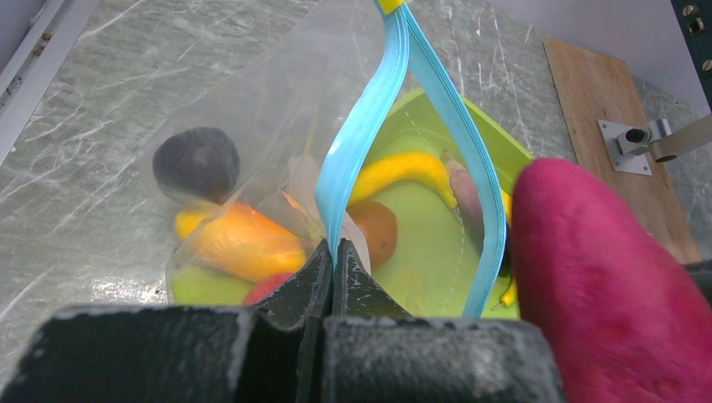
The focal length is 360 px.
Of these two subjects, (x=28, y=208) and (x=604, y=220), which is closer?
(x=604, y=220)

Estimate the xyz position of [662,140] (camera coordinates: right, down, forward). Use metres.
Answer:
(0.487, -0.100, 0.567)

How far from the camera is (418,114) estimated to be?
445mm

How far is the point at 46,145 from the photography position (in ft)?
1.067

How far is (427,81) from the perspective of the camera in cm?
16.3

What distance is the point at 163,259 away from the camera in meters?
0.328

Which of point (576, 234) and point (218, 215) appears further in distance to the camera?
point (218, 215)

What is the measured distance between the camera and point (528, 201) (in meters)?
0.108

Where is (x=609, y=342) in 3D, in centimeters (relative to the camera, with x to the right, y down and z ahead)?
(6.3, 3.4, 8.9)

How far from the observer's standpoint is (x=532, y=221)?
106mm

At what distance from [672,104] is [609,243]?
37.97 inches

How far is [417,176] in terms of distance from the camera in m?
0.437

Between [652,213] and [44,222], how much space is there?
0.830 m

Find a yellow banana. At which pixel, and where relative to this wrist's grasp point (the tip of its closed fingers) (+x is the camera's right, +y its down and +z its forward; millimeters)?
(398,172), offset (56, -53, 267)

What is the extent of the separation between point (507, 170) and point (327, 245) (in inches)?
15.50

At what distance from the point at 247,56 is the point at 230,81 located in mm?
45

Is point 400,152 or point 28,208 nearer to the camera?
point 28,208

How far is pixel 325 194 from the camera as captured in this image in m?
0.124
